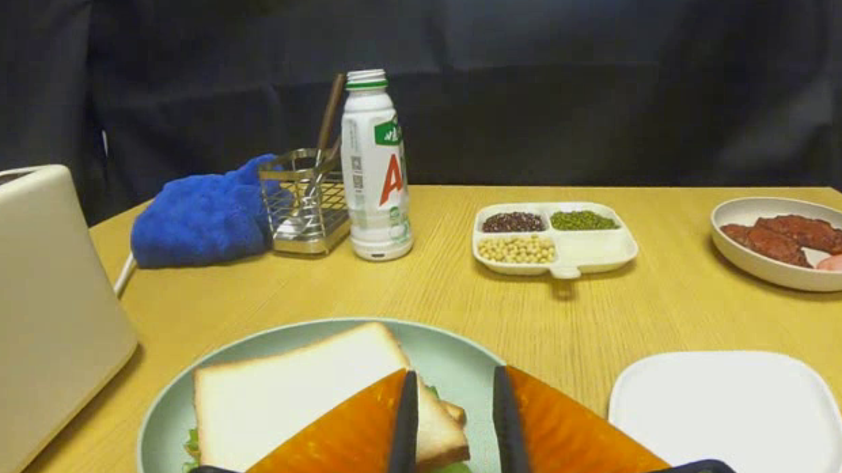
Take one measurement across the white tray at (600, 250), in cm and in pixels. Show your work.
True span ≈ 17.7 cm
Edges: (471, 240), (634, 240)
Span in the image = 634 - 471 = 163 px
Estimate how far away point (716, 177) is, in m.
0.65
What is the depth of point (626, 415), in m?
0.21
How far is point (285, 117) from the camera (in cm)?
74.9
